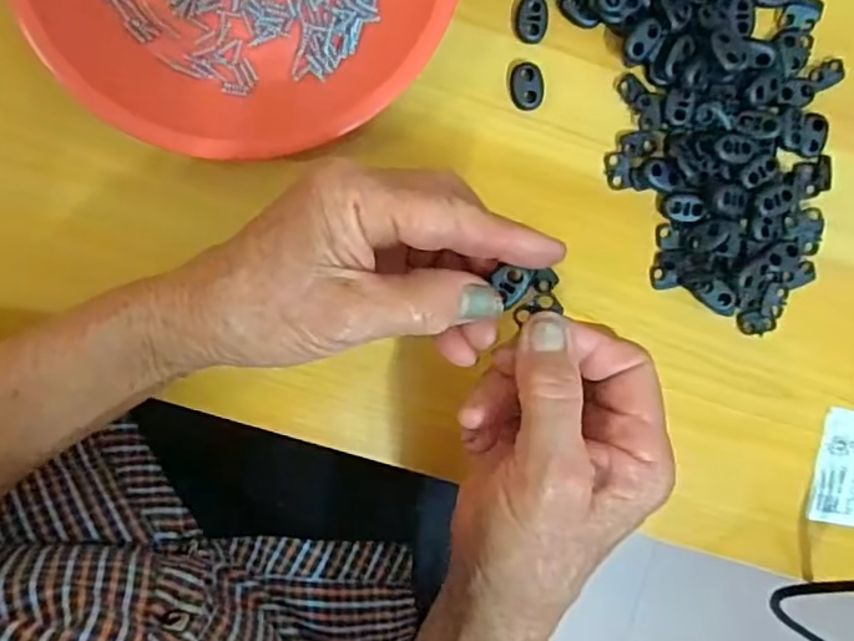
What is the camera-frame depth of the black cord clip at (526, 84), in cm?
33.9
